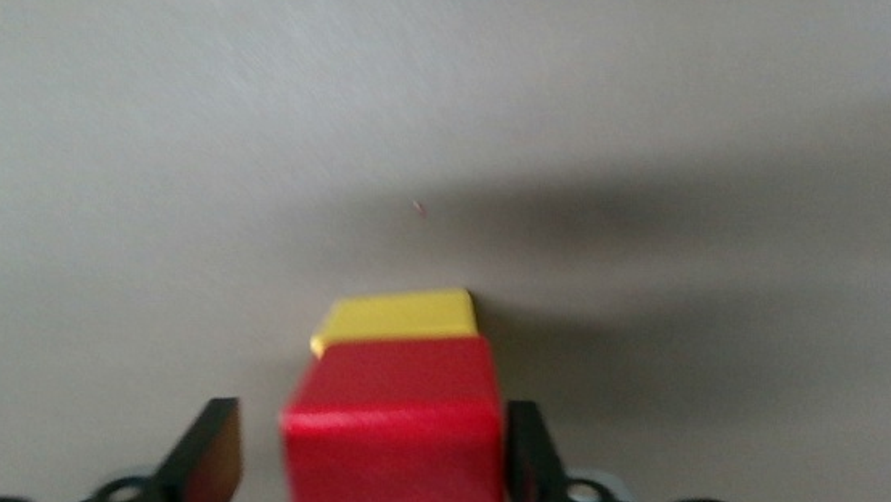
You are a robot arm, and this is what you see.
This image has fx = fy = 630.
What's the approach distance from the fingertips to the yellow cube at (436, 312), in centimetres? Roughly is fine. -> 4 cm
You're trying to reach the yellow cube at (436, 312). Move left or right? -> Right
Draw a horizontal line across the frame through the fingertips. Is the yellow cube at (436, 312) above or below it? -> Above
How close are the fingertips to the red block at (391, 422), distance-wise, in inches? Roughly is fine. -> 1 in
